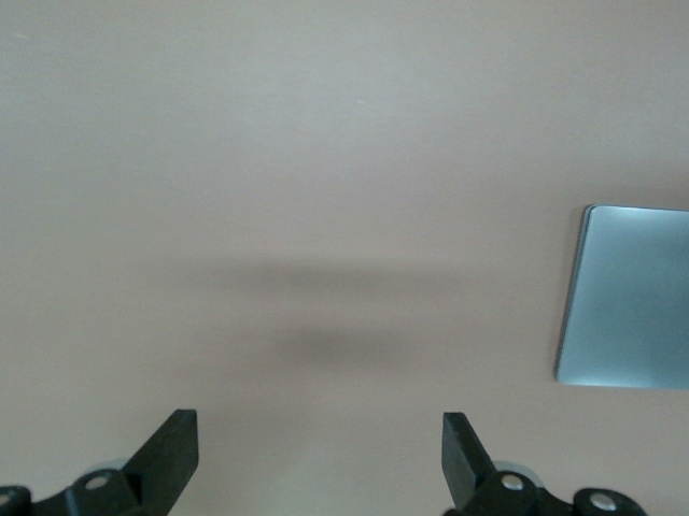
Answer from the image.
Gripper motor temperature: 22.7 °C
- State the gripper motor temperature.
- 22.7 °C
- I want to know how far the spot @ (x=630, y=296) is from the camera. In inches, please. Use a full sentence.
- From the lens, the spot @ (x=630, y=296) is about 18.3 inches away.
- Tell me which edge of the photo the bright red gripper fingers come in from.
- The gripper fingers are black, not red, and they come in from the bottom edge.
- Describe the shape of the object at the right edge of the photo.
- It looks like a flat rectangle with rounded corners, cut off by the photo's edge.
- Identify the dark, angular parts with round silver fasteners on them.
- They are the two fingers of the gripper.
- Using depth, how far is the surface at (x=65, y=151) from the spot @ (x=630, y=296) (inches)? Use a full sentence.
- Taking depth into account, the surface at (x=65, y=151) and the spot @ (x=630, y=296) are 24.5 inches apart.
